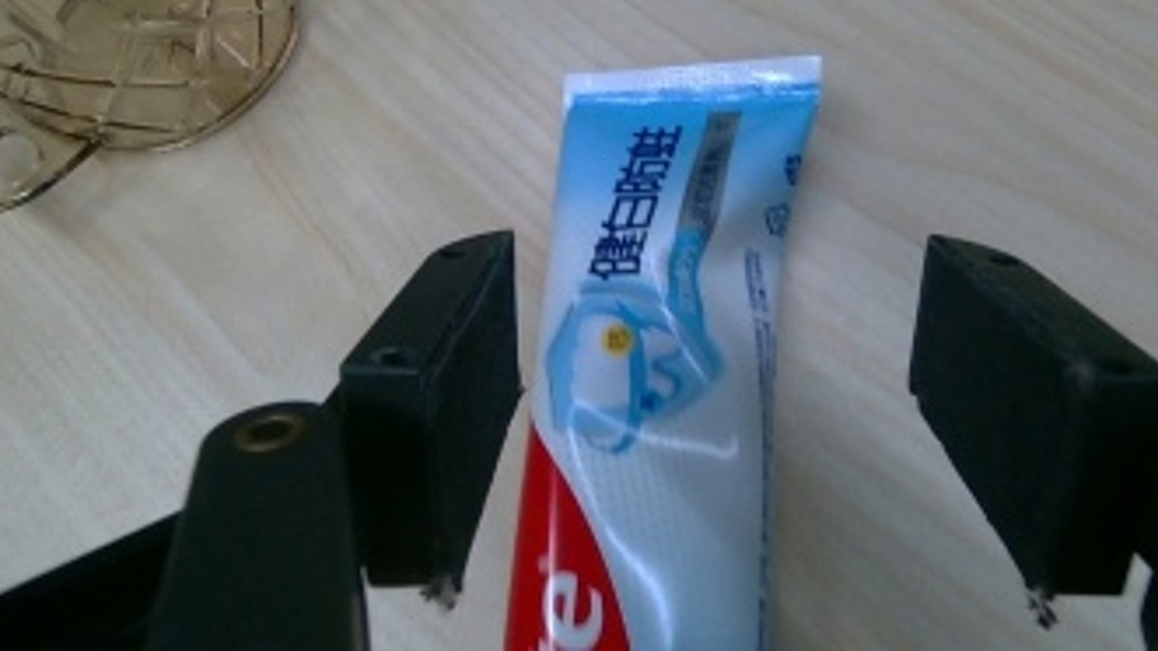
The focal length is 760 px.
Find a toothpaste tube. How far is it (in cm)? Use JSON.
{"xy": [673, 337], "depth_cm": 13.6}
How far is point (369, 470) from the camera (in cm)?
7.0
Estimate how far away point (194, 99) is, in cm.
17.7
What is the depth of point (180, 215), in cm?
17.9
